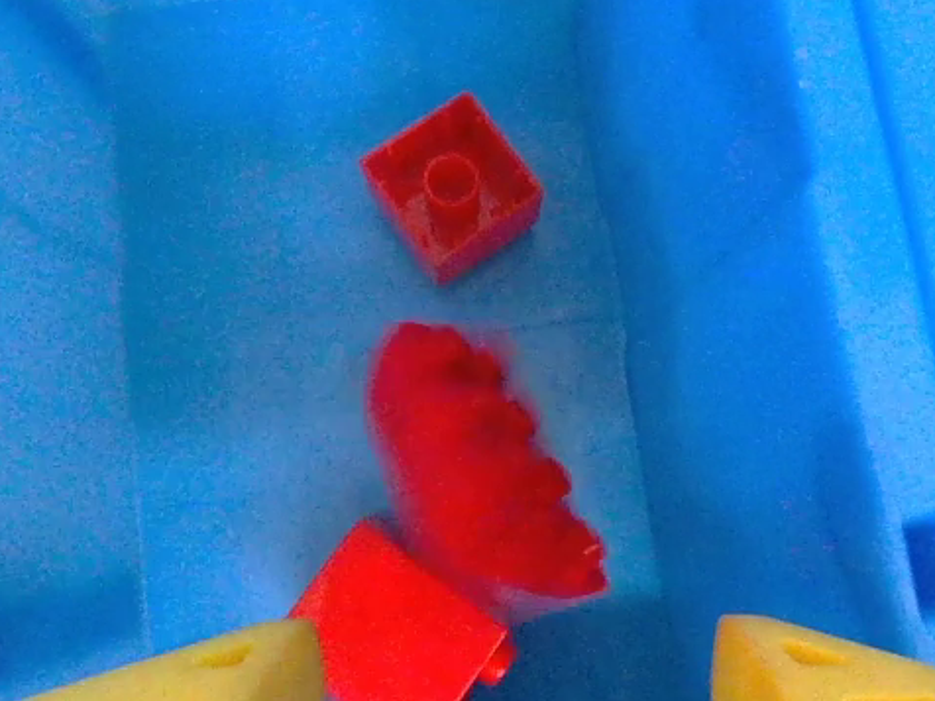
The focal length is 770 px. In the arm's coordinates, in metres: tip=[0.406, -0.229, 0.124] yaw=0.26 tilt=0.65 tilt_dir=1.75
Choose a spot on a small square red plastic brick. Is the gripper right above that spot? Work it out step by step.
Small square red plastic brick: at (450, 183)
Spot straight below the gripper: (495, 611)
Error right in the image ≈ -0.010 m
Error up in the image ≈ 0.097 m
Image right, in the arm's axes = (cos(yaw), sin(yaw)) = (cos(0.26), sin(0.26)) = (0.966, 0.257)
Image up, in the arm's axes = (-sin(yaw), cos(yaw)) = (-0.257, 0.966)
Move = error right × image right + error up × image up = -0.010 × (0.966, 0.257) + 0.097 × (-0.257, 0.966) = (-0.035, 0.091) m
Target = tip + move = (0.406, -0.229) + (-0.035, 0.091) = (0.371, -0.138) m
Distance to move = √((-0.035)² + 0.091²) = 0.097 m
Lined up (within 0.02 m)? 0.097 ≥ 0.02, so no
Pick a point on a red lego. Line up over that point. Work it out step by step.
Red lego: at (407, 647)
Spot straight below the gripper: (495, 611)
Error right in the image ≈ -0.018 m
Error up in the image ≈ -0.008 m
Image right, in the arm's axes = (cos(yaw), sin(yaw)) = (cos(0.26), sin(0.26)) = (0.966, 0.257)
Image up, in the arm's axes = (-sin(yaw), cos(yaw)) = (-0.257, 0.966)
Move = error right × image right + error up × image up = -0.018 × (0.966, 0.257) + (-0.008) × (-0.257, 0.966) = (-0.015, -0.012) m
Target = tip + move = (0.406, -0.229) + (-0.015, -0.012) = (0.391, -0.241) m
Distance to move = √((-0.015)² + (-0.012)²) = 0.019 m
Lined up already (within 0.02 m)? 0.019 < 0.02, so yes
